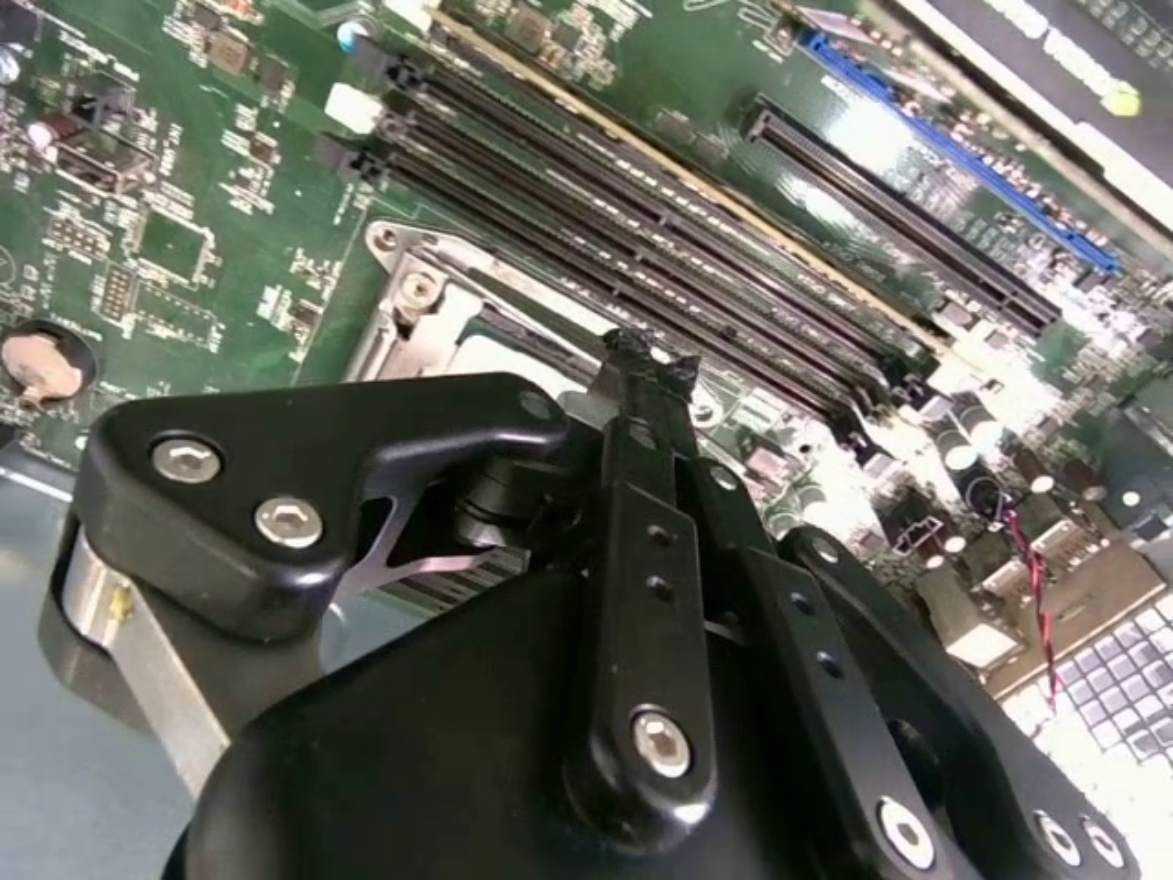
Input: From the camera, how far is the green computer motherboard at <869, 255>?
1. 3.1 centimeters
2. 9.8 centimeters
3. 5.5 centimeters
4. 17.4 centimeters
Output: 4
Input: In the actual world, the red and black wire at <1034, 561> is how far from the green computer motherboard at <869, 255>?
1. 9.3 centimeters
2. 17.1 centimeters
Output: 1
